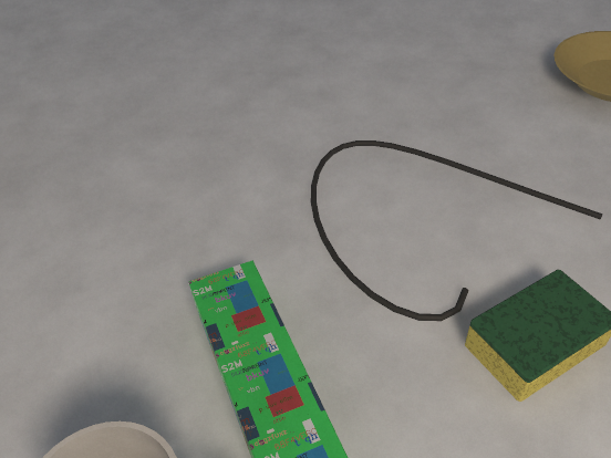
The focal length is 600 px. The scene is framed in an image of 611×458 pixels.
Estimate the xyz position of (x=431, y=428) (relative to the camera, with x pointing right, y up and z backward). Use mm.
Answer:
(84, -134, -395)

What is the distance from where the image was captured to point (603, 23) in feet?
2.508

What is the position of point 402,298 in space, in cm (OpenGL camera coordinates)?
(7.7, -5.5, -47.4)

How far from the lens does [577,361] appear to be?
1.365 ft

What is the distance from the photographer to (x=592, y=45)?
0.702 m

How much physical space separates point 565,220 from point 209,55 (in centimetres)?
45.9

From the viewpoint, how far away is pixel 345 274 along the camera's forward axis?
19.28 inches

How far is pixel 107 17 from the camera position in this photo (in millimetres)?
832

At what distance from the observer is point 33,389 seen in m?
0.431

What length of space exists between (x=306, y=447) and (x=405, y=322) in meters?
0.141

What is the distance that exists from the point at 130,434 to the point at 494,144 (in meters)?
0.450

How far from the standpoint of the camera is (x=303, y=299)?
0.477m

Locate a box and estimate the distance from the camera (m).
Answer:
(275,402), 0.376 m

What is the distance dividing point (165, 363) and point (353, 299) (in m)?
0.152

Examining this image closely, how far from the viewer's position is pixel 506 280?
0.481 meters
